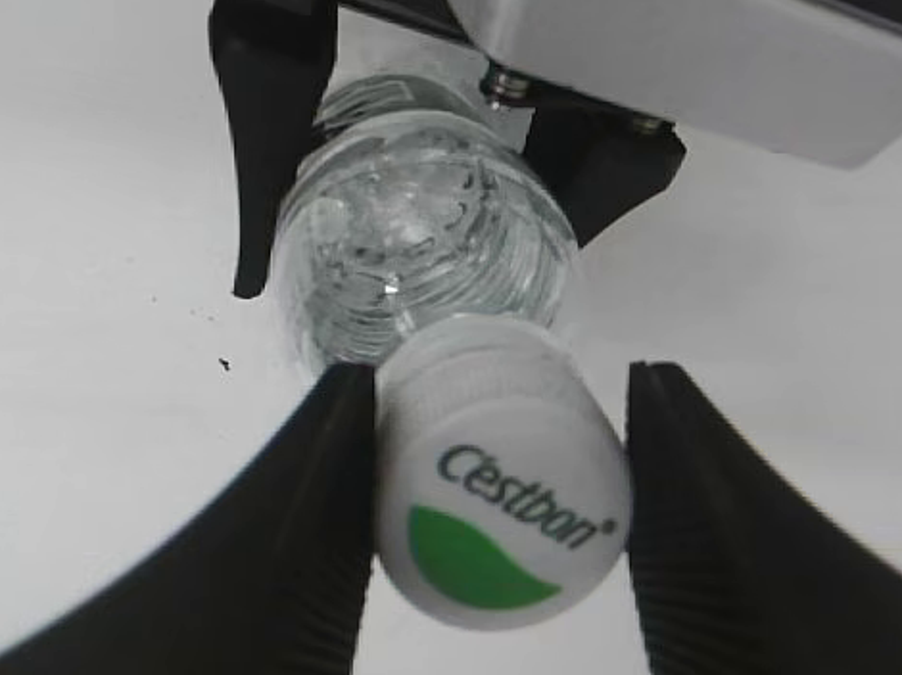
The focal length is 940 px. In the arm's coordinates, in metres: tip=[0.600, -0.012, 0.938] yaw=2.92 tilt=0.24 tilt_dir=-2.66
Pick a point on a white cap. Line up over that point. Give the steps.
White cap: pixel (501, 495)
Where the gripper would land: (506, 438)
Offset right in the image ~ -0.004 m
Offset up in the image ~ 0.002 m
Image right, in the arm's axes = (cos(yaw), sin(yaw)) = (cos(2.92), sin(2.92)) = (-0.976, 0.220)
Image up, in the arm's axes = (-sin(yaw), cos(yaw)) = (-0.220, -0.976)
Move = offset right * image right + offset up * image up = -0.004 * (-0.976, 0.220) + 0.002 * (-0.220, -0.976) = (0.003, -0.003) m
Goal = tip + move = (0.600, -0.012) + (0.003, -0.003) = (0.603, -0.015) m
Length of the move = sqrt(0.003**2 + (-0.003)**2) = 0.004 m
Lined up before moving (within 0.02 m)? 0.004 < 0.02, so yes
